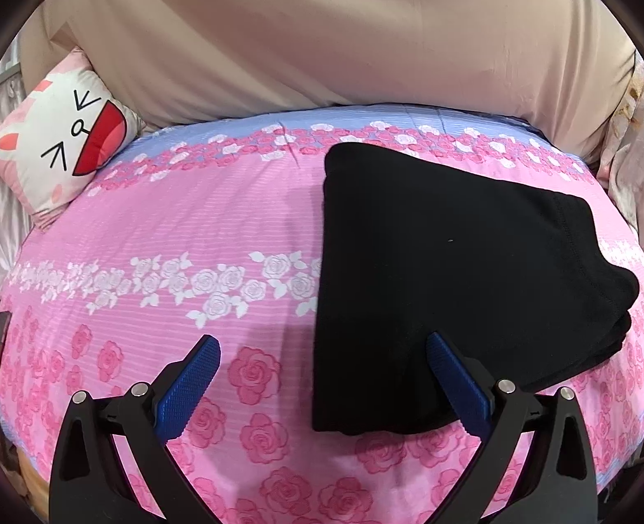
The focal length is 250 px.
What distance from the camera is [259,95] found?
407mm

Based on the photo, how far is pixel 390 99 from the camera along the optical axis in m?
0.412

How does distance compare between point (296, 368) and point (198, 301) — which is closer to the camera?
point (296, 368)

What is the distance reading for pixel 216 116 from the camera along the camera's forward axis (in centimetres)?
45.1

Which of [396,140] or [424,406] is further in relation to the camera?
[396,140]

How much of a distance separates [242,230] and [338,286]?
0.412 ft

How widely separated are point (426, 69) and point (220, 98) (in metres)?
0.393

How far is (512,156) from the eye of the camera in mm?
336

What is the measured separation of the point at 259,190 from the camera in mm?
276

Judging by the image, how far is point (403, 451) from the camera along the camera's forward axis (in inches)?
4.42

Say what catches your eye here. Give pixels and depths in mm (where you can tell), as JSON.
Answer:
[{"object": "black pants", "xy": [454, 281], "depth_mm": 139}, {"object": "white cat-face cushion", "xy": [62, 144]}, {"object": "beige cloth backdrop", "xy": [322, 54], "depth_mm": 313}, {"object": "pink rose bedspread", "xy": [198, 223], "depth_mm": 247}]

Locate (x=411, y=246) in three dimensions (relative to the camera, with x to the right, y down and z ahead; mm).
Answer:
(58, -10, 157)

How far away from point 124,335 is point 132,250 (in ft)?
0.358

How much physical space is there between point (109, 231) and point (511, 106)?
772mm

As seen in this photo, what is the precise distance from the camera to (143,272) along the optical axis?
205 mm

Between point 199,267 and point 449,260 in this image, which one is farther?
point 199,267

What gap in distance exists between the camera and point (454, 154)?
0.330m

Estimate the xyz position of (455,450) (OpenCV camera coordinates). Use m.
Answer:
(0.081, 0.115, 0.107)
